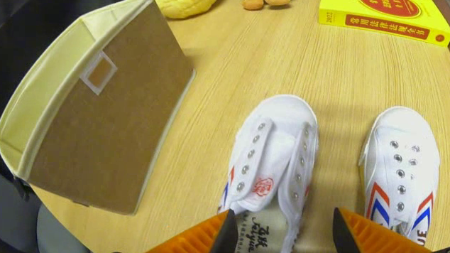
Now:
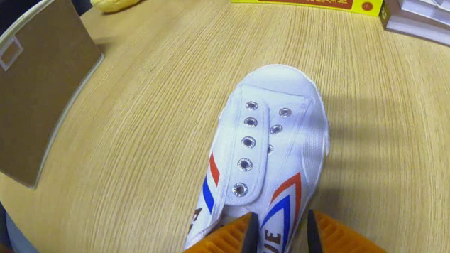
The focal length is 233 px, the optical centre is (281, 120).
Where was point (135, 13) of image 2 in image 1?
[211, 23]
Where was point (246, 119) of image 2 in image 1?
[395, 155]
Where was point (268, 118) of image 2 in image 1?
[408, 153]
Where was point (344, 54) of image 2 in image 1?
[431, 87]
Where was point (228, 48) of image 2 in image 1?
[338, 77]
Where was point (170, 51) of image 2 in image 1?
[279, 75]
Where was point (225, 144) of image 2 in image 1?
[385, 175]
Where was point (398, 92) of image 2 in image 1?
out of view
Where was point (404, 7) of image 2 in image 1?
out of view
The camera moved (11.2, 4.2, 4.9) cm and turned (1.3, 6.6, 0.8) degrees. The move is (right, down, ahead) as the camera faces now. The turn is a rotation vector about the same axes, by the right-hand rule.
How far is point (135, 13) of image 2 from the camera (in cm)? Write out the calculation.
In image 1: (211, 23)
Lens distortion: too large to triangulate
Depth by eye ≈ 37.9 cm
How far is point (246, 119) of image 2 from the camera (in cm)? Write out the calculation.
In image 1: (395, 155)
Lens distortion: too large to triangulate
Depth by eye ≈ 16.6 cm
